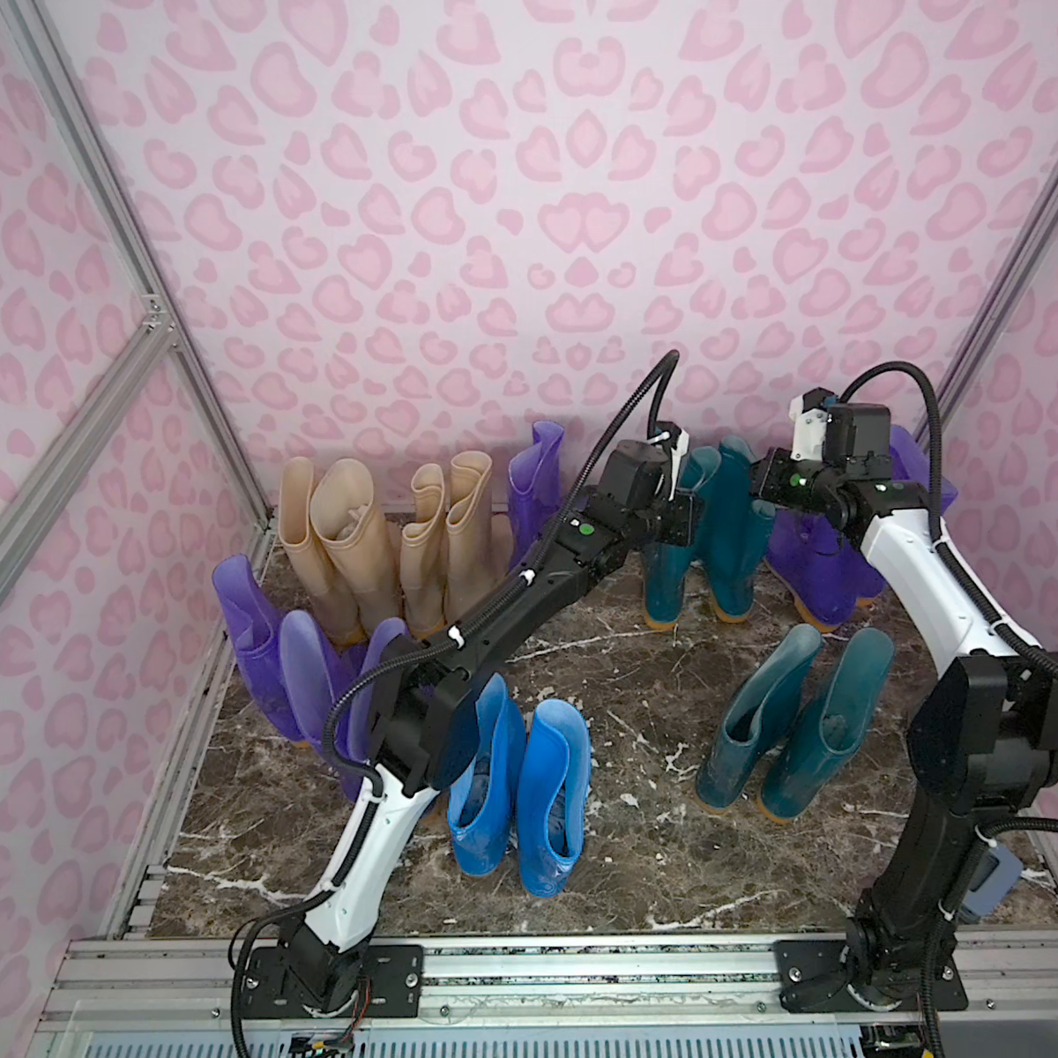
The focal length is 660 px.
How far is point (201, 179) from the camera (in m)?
0.84
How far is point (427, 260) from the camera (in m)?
0.93
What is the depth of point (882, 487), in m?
0.66
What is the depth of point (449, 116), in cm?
79.7
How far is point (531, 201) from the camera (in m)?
0.87
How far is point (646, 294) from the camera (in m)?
0.96
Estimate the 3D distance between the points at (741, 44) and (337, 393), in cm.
72.7
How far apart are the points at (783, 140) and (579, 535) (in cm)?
58.0
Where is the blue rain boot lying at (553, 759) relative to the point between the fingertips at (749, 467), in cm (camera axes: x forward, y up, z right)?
-25.7, -32.8, -27.7
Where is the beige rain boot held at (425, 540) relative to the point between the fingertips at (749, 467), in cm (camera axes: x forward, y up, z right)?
-6.7, -10.3, -43.7
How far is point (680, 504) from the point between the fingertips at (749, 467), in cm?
18.2
